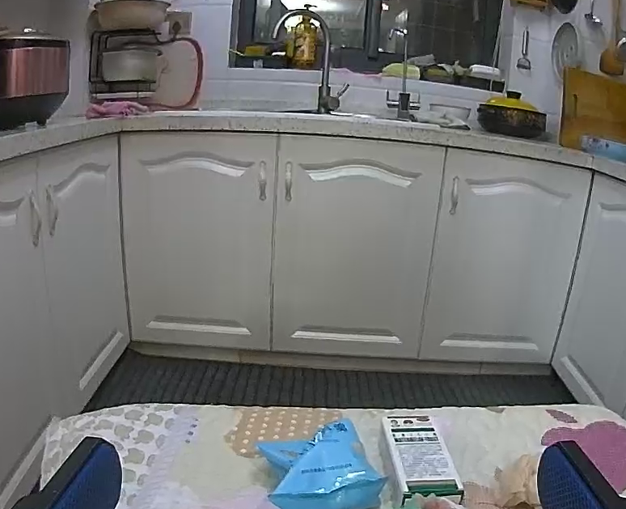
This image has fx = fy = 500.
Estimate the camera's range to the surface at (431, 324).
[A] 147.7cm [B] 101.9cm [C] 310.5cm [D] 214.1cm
[A]
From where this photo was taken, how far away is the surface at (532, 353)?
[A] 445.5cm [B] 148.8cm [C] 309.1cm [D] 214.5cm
[B]
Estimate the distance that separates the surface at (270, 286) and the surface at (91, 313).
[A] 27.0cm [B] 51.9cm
[B]
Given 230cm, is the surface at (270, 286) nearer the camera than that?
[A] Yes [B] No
[A]
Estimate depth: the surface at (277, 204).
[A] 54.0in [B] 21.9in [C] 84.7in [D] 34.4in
[A]
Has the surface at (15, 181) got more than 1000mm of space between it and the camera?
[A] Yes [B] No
[B]
